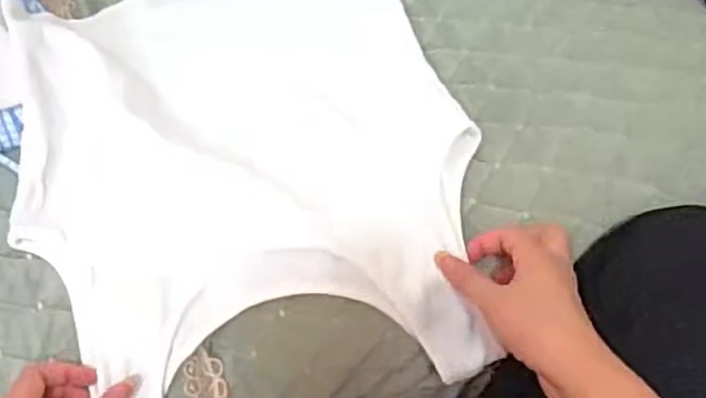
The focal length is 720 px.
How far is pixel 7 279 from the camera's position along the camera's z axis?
51.5 centimetres

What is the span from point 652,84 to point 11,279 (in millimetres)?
524

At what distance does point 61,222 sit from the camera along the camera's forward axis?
0.53 meters

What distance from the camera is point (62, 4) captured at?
2.224ft

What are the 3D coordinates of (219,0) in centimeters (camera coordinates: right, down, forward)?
(-12.4, -18.3, 65.8)

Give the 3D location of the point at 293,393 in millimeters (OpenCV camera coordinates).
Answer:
(-43, 139, 511)

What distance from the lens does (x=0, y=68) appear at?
574mm

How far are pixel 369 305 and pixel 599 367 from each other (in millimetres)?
163

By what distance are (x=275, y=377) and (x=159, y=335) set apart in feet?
0.28

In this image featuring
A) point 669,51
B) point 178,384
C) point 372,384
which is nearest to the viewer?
point 178,384

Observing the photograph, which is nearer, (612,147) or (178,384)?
(178,384)

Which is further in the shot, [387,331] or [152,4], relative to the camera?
[152,4]

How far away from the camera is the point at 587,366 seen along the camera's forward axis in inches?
15.90

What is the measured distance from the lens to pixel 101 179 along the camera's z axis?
0.54m

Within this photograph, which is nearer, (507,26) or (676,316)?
(676,316)

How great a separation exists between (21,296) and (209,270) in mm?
138

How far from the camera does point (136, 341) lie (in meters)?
0.49

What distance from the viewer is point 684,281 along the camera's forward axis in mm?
501

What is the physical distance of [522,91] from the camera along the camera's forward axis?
602mm

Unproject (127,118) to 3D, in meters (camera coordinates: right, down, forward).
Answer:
(-0.181, -0.064, 0.565)

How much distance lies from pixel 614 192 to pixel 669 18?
0.19 metres

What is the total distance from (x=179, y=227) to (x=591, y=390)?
0.990ft

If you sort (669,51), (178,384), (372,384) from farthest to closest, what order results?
(669,51), (372,384), (178,384)
